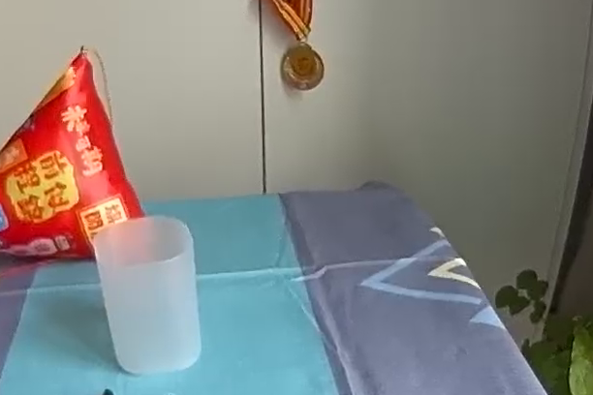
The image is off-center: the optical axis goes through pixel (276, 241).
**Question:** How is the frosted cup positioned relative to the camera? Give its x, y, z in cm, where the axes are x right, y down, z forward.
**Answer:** (-8.3, 2.8, 39.2)

